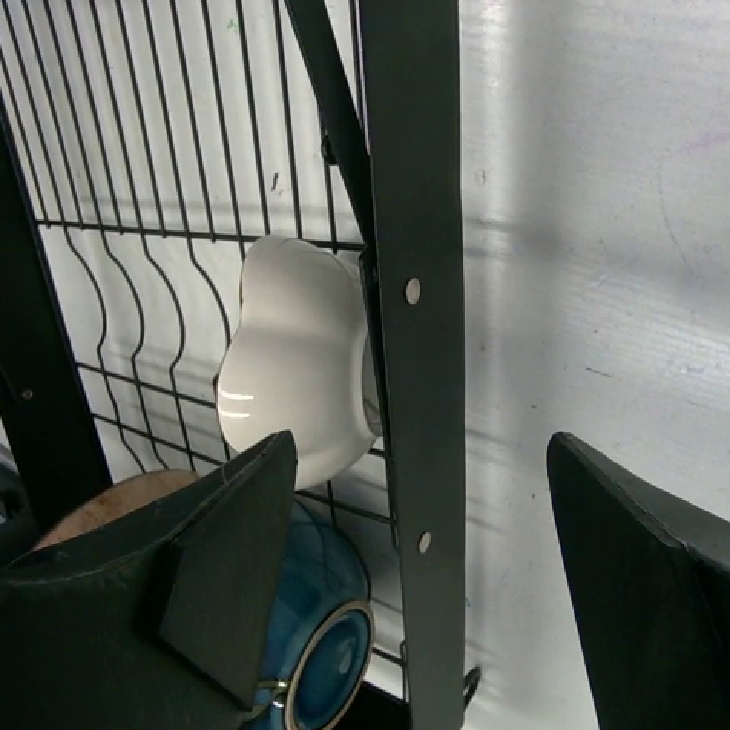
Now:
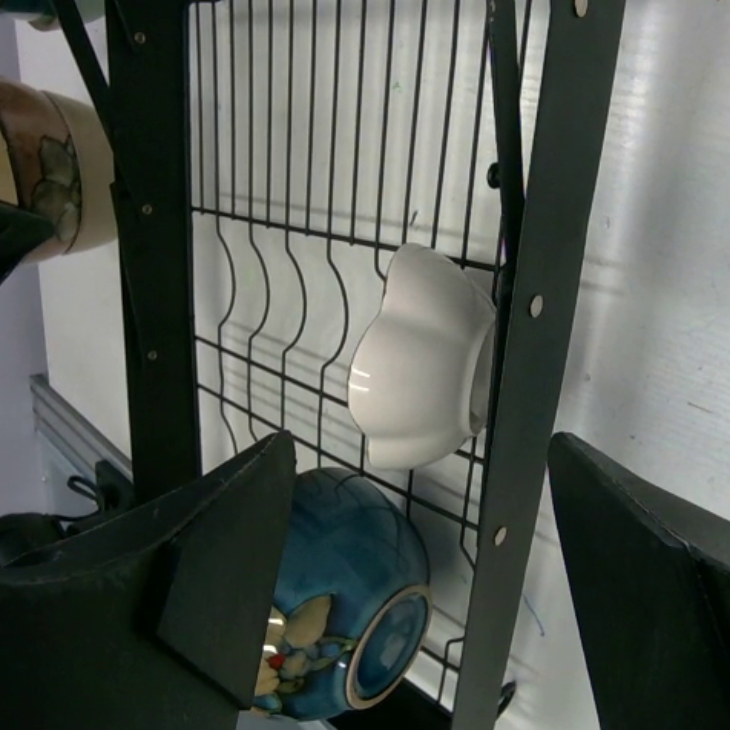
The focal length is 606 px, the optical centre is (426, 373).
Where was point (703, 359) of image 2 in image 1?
[593, 323]
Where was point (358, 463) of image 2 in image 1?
hidden
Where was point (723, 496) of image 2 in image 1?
[628, 461]
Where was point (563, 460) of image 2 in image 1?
on the gripper
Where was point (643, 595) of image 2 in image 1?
on the gripper
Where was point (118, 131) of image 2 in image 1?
out of view
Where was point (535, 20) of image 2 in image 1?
out of view
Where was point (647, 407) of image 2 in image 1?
[543, 377]
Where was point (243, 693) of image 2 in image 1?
on the gripper
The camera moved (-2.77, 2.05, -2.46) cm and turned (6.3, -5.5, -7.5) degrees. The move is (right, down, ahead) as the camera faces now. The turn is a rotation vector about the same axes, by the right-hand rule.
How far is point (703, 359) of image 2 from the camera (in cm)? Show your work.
In image 1: (593, 323)
Lens distortion: small
Without the rotation = (593, 323) rotated by (-6.3, 5.5, 7.5) degrees = (658, 416)
Disparity in y = 416 - 359 = 57 px
Pixels from centre = 416 - 373 = 43 px
Depth = (focal length * move down - pixels from centre * move ahead) / disparity = (606 * 2.05 - 43 * (-2.46)) / 57 = (1242.3 - (-105.78)) / 57 = 1348.08 / 57 = 23.7 cm
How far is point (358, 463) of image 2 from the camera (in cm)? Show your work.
In image 1: hidden, so can't triangulate
Depth by eye: about 37.2 cm
